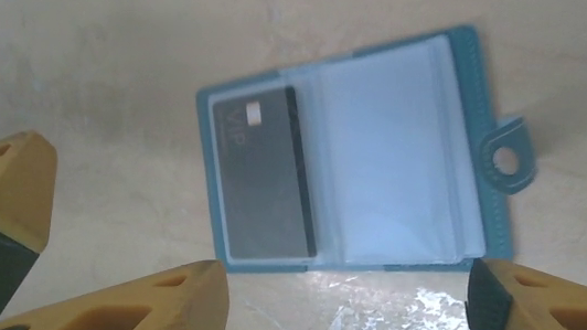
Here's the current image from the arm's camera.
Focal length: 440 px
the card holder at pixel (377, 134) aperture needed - 4.1 inches
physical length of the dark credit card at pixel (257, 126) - 3.4 inches
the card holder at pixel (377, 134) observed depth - 7.9 inches
